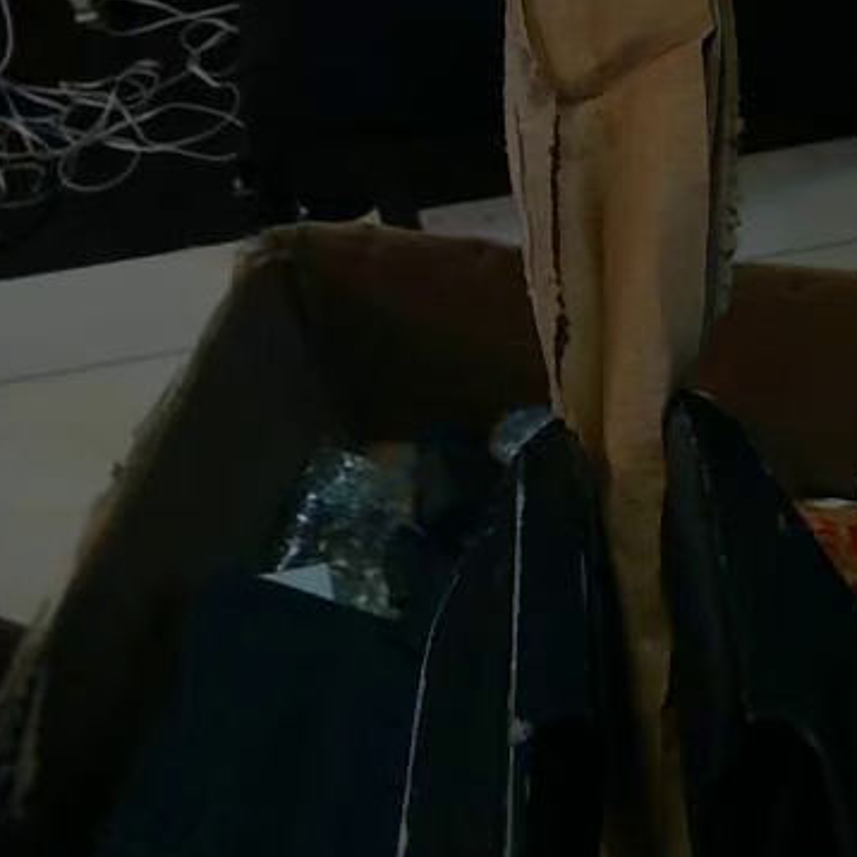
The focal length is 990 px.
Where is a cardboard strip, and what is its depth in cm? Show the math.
Pixel: (621, 20)
Opposite edges: (536, 321), (722, 312)
Size in pixels = √((722 − 536)² + (321 − 312)²) = 186 px
Actual size ≈ 2.3 cm
Distance from the camera = focal length × actual size ÷ size in pixels = 990 × 2.3 ÷ 186 = 12.2 cm
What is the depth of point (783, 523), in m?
0.08
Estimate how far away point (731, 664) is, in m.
0.07
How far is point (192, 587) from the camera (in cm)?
43.9
